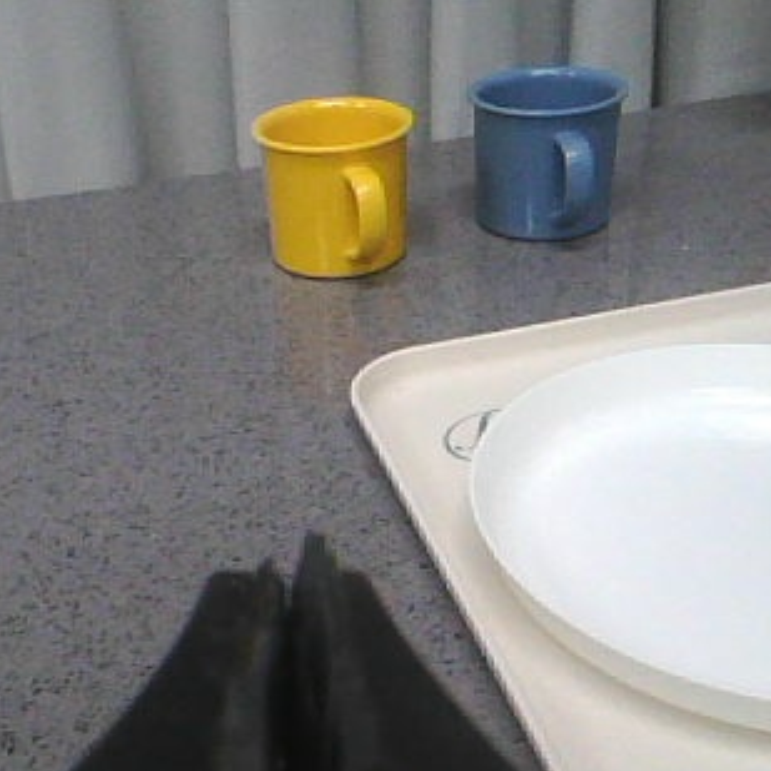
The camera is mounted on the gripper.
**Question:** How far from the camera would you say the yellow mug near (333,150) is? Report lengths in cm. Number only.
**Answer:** 55.9

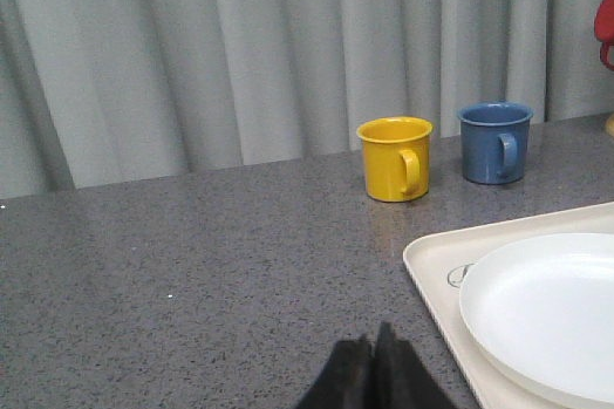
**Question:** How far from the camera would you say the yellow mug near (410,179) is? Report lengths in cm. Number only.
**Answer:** 56.9

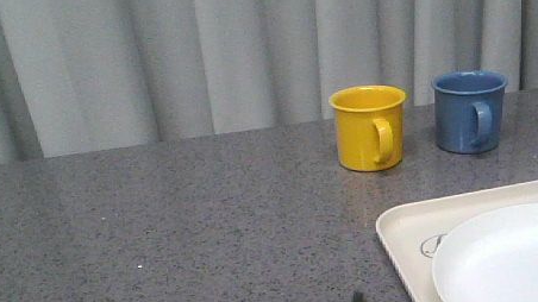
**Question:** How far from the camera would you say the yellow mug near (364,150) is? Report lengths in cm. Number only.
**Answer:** 58.6

